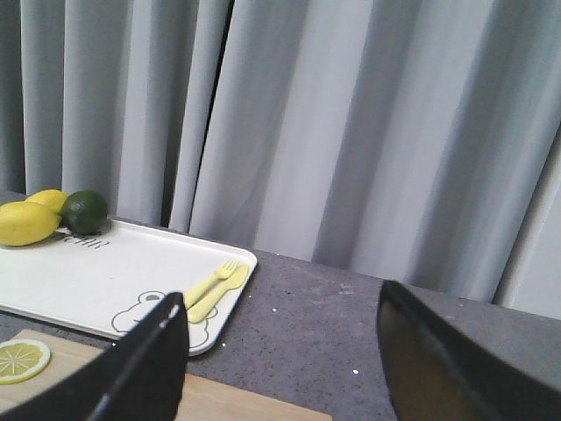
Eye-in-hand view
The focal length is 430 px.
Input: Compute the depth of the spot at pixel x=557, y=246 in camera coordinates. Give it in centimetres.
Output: Roughly 64.0 cm from the viewpoint.
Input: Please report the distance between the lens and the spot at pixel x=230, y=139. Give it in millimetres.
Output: Its depth is about 697 mm.
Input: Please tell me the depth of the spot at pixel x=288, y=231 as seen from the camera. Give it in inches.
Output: Maybe 29.2 in.
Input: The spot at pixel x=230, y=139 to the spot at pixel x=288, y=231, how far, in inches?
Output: Roughly 7.3 in.
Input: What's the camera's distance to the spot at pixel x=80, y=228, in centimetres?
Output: It's about 65.8 cm away.
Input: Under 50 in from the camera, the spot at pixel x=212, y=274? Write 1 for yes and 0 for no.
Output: 1
